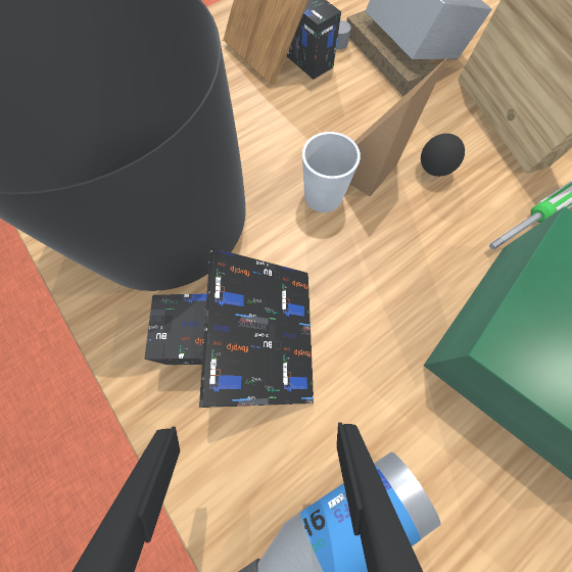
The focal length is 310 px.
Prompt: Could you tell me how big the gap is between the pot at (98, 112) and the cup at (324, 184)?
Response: 4.9 cm.

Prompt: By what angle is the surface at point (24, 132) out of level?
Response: 88°.

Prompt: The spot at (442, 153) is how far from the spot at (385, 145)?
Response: 7.2 cm.

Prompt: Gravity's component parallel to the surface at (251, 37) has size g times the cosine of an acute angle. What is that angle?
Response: 34°.

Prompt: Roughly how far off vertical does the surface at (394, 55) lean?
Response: 90°.

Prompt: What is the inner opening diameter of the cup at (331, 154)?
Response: 4.2 cm.

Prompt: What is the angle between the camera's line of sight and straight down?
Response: 19°.

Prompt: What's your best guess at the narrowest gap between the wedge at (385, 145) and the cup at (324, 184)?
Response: 0.6 cm.

